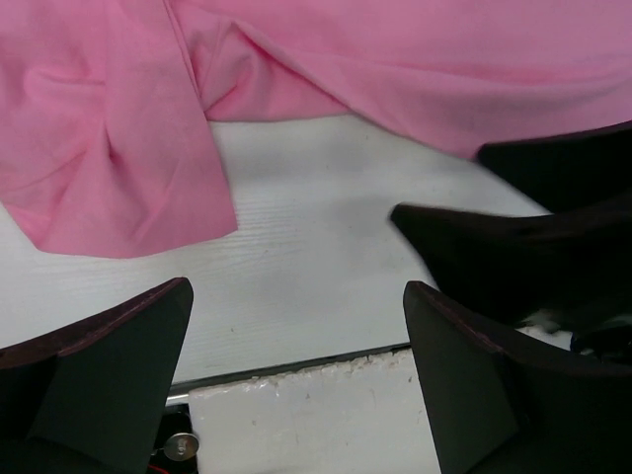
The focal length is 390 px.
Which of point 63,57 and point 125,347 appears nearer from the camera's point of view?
point 125,347

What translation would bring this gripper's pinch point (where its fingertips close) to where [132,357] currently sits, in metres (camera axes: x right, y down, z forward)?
(-0.042, 0.014, -0.047)

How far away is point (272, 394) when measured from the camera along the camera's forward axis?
1.149ft

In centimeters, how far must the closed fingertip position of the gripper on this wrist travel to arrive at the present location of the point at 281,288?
17.8

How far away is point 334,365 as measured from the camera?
1.181 feet

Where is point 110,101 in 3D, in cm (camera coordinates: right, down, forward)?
(-12.2, -8.6, 23.0)

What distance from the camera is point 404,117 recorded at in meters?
0.306

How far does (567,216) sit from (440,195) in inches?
8.22

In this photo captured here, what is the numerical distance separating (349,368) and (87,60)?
319 millimetres

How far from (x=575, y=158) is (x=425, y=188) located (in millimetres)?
137

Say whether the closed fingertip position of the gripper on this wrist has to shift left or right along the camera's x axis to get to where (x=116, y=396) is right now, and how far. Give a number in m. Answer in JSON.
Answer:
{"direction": "left", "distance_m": 0.043}

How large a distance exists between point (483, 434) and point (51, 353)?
0.306 ft

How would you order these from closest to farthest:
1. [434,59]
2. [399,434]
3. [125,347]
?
[125,347] < [434,59] < [399,434]

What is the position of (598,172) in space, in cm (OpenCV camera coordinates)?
(14.7, -3.6, 19.6)

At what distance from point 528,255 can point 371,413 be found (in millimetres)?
298

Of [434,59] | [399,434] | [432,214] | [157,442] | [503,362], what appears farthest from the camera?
[399,434]

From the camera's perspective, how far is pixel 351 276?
337 millimetres

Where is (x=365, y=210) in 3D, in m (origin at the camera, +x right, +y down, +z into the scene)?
(0.045, -0.027, 0.323)

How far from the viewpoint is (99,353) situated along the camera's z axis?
0.284 feet

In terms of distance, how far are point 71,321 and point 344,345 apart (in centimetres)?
22.5

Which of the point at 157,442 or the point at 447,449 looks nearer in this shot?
the point at 447,449

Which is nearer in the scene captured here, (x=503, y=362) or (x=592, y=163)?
(x=503, y=362)

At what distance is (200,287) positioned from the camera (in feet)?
1.007

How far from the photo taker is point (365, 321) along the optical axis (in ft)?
1.162

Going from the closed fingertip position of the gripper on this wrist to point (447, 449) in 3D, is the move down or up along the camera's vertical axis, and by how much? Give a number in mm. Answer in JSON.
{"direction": "down", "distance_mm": 40}

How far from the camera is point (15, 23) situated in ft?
0.732

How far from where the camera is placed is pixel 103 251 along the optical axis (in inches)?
9.93
